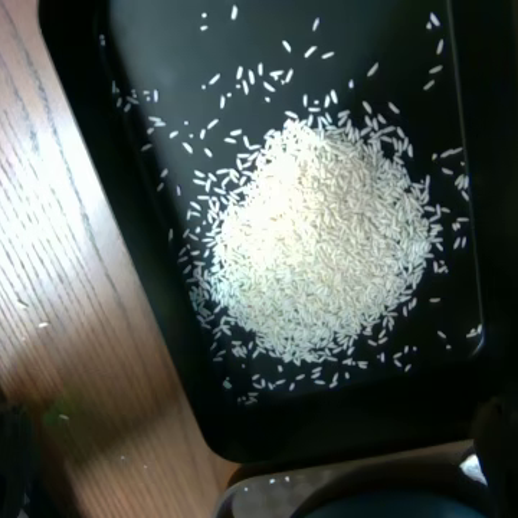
To line up with the black tray at (396, 409), the gripper must shift right.
The forward distance from the fingertips along the gripper's axis to the black tray at (396, 409) is 15.4 centimetres.
